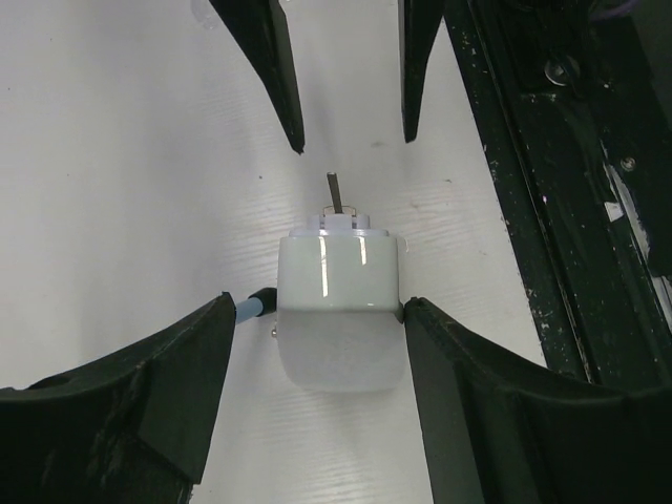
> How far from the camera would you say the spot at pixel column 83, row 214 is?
0.345 m
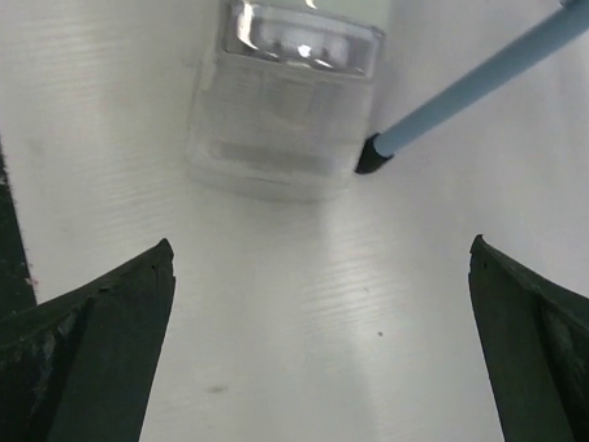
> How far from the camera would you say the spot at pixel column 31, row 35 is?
0.291 m
